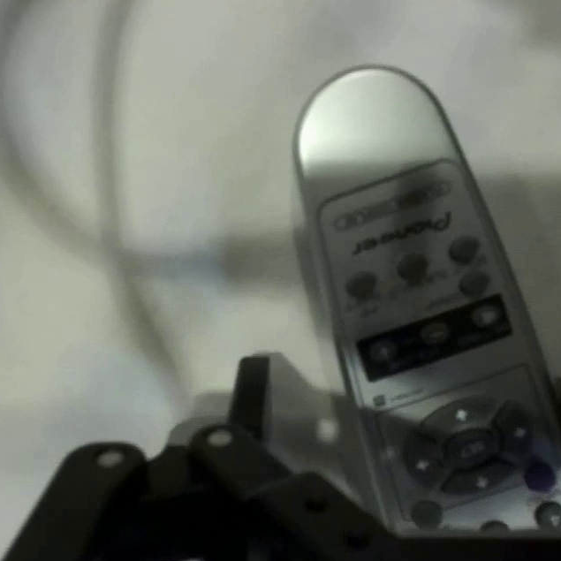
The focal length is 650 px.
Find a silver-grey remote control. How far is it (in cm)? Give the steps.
Position in the image: (447, 381)
Endpoints: (334, 336), (516, 286)
Size in the image = √((516 - 334)² + (336 - 286)²) = 189 px
Physical size ≈ 4.5 cm
Distance from the camera = focal length · physical size / size in the image = 650 · 4.5 / 189 = 15.5 cm
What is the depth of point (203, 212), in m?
0.163
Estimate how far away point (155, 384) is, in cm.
16.6
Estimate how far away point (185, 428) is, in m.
0.167
